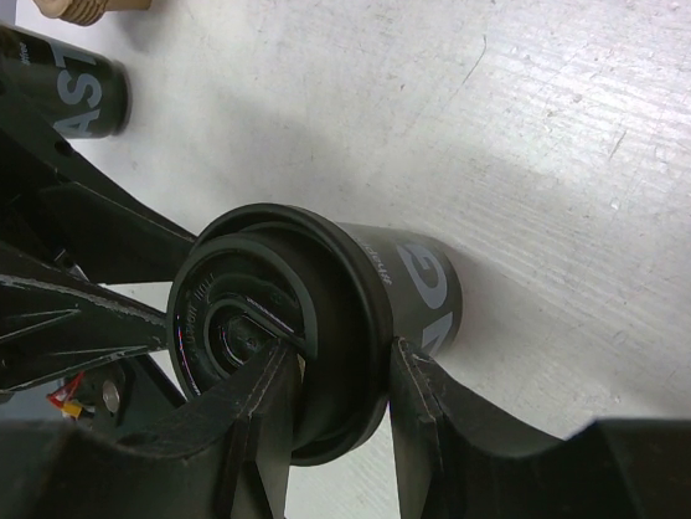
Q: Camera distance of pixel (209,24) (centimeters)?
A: ~32.0 cm
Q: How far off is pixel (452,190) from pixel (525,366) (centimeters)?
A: ~8.3 cm
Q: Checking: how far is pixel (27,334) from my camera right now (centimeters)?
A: ~18.5 cm
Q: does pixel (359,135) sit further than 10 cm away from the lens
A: Yes
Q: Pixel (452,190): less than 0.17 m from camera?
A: No
